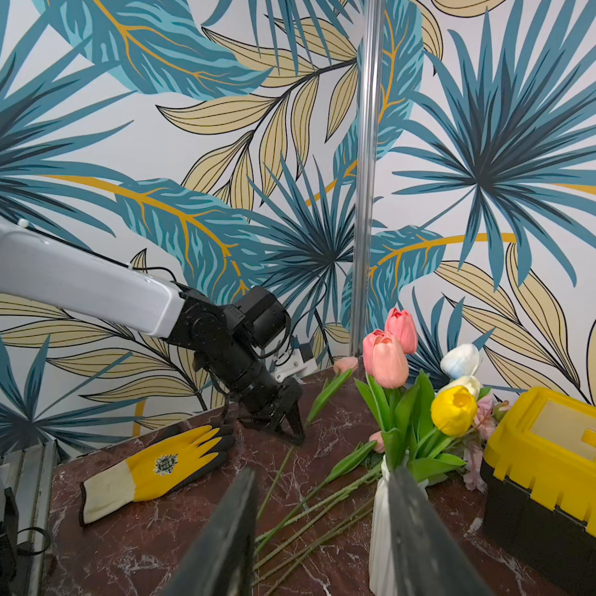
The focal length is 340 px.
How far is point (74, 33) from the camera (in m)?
0.504
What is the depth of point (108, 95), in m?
0.546
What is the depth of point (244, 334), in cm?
45.6
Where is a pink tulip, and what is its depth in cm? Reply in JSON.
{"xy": [400, 326], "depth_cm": 33.9}
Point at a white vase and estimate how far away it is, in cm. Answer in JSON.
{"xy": [380, 545], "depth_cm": 39.6}
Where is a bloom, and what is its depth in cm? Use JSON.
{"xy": [453, 404], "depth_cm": 27.2}
